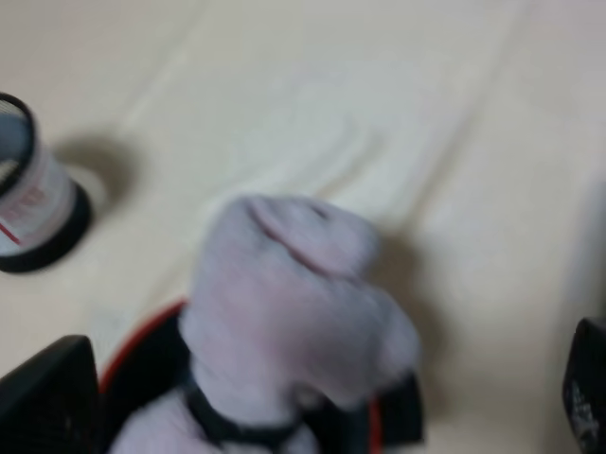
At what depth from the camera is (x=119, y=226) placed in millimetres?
439

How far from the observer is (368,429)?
286 millimetres

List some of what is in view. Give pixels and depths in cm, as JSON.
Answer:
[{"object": "towel", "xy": [294, 303], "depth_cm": 22.8}]

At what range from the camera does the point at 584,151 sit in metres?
0.434

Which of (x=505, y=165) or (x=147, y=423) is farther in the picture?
(x=505, y=165)

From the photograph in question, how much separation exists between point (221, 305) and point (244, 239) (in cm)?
2.9

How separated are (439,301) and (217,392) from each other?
19.1cm

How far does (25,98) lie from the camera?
1.688ft

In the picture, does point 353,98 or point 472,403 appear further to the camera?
point 353,98

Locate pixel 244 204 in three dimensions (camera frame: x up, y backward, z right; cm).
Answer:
(0.8, -24.8, -2.5)

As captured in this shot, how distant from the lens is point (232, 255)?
0.236m

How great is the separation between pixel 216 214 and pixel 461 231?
18.1 cm

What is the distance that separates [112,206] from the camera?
44.9cm

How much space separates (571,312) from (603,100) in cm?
18.5

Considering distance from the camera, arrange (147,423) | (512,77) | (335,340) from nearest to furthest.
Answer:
(335,340), (147,423), (512,77)

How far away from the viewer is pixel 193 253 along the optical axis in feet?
1.385

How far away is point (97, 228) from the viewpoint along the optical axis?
440 mm

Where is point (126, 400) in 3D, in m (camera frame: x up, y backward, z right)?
(-0.097, -0.317, -0.096)
